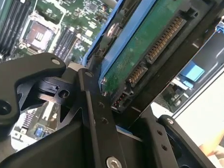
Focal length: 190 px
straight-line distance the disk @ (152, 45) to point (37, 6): 0.40 metres.
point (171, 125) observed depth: 0.12 metres.
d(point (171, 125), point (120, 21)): 0.08 metres.
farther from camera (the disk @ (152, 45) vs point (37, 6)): Point (37, 6).
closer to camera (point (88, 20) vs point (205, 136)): Point (88, 20).
